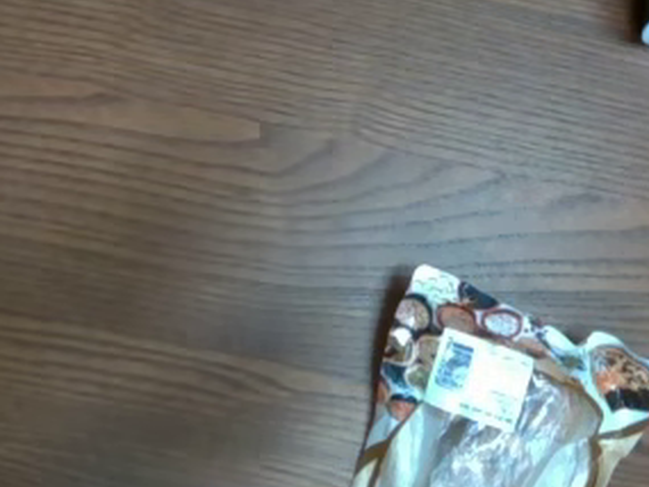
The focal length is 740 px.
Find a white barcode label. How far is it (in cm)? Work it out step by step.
Position in the image: (477, 390)
Endpoints: (434, 365), (525, 395)
Span in the image = √((525 − 434)² + (395 − 365)²) = 96 px
Real span ≈ 4.8 cm
Depth = focal length × real span ÷ span in the image = 740 × 4.8 ÷ 96 = 37.0 cm
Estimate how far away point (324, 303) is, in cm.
39.5
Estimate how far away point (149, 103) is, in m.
0.385
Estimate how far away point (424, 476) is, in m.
0.377
